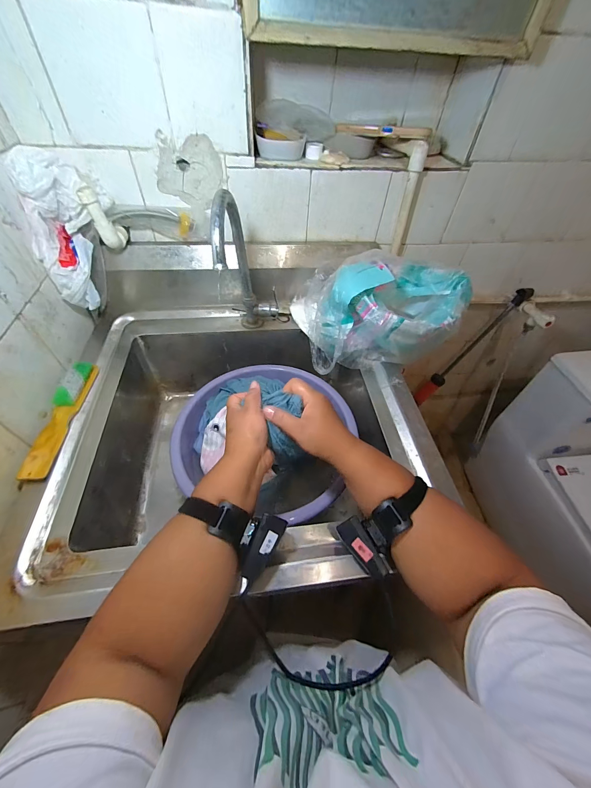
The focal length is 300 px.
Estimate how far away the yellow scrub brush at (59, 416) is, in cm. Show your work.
Edges: (87, 362), (27, 482)
Actual size across the line of sight ≈ 20.1 cm
Apparent size = √((87 − 27)² + (482 − 362)²) = 134 px
Distance = focal length × actual size / apparent size = 300 × 20.1 / 134 = 45.0 cm
